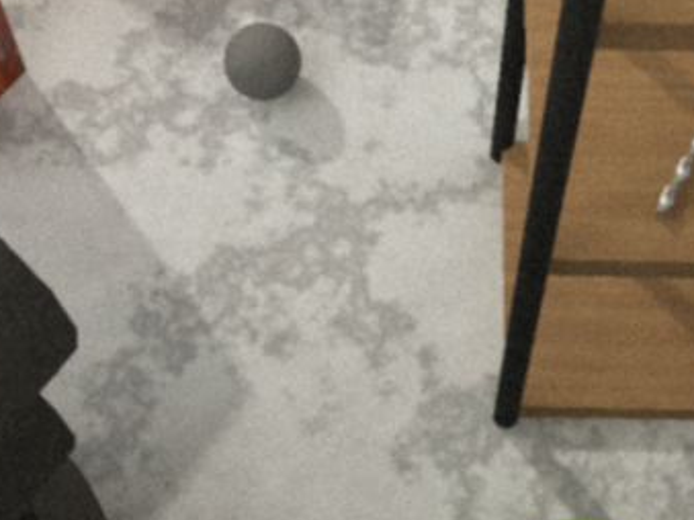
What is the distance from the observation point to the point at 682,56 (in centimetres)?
64.5

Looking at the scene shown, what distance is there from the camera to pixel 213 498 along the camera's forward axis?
2.442ft

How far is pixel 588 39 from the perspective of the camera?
1.504 feet

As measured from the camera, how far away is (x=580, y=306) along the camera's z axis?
2.523 ft
